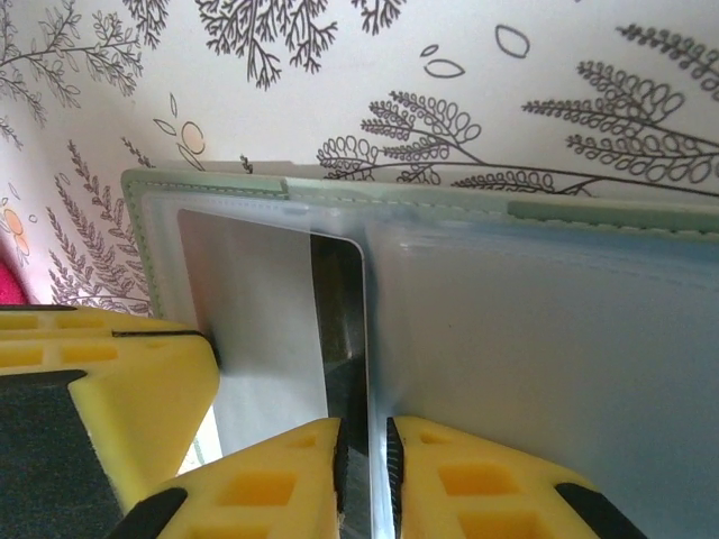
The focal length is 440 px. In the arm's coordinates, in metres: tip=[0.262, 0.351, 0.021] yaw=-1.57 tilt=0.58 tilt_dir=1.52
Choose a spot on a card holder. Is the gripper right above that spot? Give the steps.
Card holder: at (144, 241)
Going straight down, the gripper lands at: (374, 428)
Gap right in the picture ≈ -0.081 m
Gap up in the picture ≈ 0.028 m
Picture right, in the arm's axes = (cos(yaw), sin(yaw)) = (cos(-1.57), sin(-1.57)) = (0.001, -1.000)
Picture up, in the arm's axes = (-sin(yaw), cos(yaw)) = (1.000, 0.001)
Move = gap right * picture right + gap up * picture up = -0.081 * (0.001, -1.000) + 0.028 * (1.000, 0.001) = (0.028, 0.081) m
Target = tip + move = (0.262, 0.351) + (0.028, 0.081) = (0.290, 0.432) m
Length of the move = sqrt(0.028^2 + 0.081^2) = 0.086 m
Lined up (within 0.02 m)? 0.086 >= 0.02, so no
